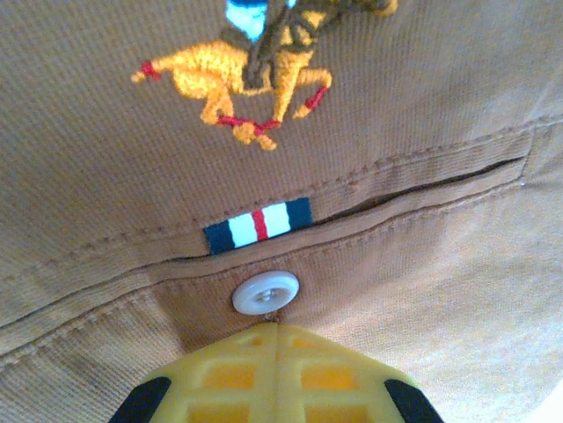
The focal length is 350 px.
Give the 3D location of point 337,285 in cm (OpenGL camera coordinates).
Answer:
(1.7, -2.0, -9.7)

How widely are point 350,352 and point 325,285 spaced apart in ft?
0.075

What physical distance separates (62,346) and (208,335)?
0.034 m

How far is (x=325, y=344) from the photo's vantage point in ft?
0.258

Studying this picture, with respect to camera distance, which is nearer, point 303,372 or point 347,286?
point 303,372

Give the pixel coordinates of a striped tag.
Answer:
[258, 225]

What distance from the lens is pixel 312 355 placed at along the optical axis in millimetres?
74

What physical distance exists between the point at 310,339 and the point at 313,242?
0.077 feet

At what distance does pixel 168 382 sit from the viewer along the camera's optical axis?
0.207ft

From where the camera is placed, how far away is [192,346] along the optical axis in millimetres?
92

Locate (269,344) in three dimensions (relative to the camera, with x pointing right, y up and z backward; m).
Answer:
(-0.001, -0.029, -0.079)

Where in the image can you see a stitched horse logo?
(232, 88)

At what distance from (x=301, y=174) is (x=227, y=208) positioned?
18 millimetres

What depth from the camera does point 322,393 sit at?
0.200 feet

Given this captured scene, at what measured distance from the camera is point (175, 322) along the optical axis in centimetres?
8.6

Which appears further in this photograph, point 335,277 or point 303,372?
point 335,277

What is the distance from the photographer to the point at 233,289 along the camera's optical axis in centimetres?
8.6

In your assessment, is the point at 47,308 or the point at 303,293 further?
the point at 303,293

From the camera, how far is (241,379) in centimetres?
7.0
